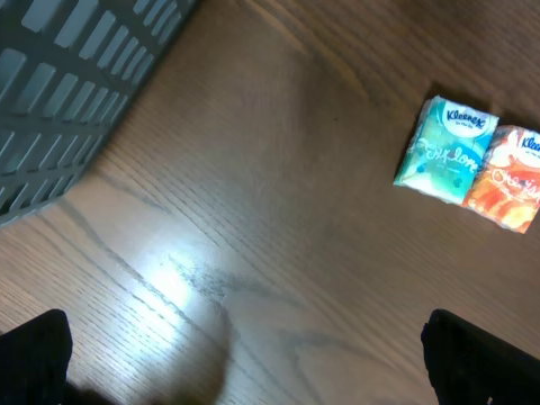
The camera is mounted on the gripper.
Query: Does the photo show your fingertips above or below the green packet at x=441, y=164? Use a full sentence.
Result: The fingertips appear below the green packet at x=441, y=164 in the photo.
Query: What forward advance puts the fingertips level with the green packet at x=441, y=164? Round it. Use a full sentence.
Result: Moving straight along its axis, the tool tip reaches the level of the green packet at x=441, y=164 after 20 centimeters.
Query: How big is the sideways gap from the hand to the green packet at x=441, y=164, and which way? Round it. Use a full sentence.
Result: The horizontal offset in the image from the tool tip to the green packet at x=441, y=164 is 16 centimeters right.
